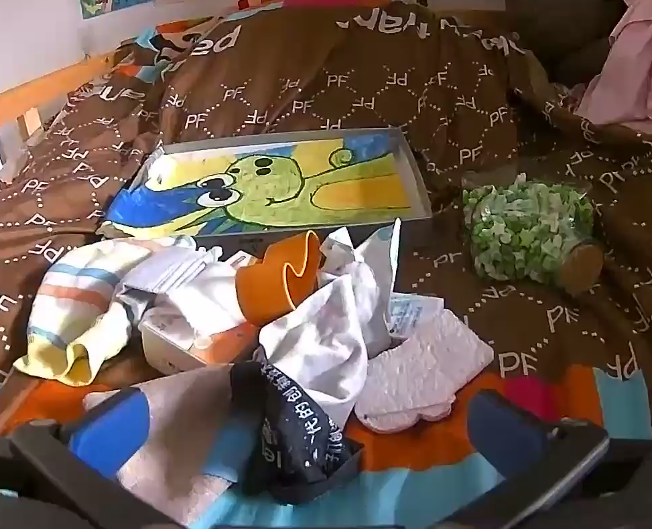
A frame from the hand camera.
depth at the grey cloth located at (175, 444): 28.4 centimeters
spatial distance pixel (109, 23) to the grey cloth located at (175, 444): 137.3 centimeters
pixel (124, 35)-pixel (426, 163) closer to camera: pixel (426, 163)
depth to pixel (597, 421): 26.4 centimeters
d_depth(pixel (109, 23), pixel (388, 370)): 90.5 centimeters
pixel (240, 329) range from camera: 36.5 centimeters
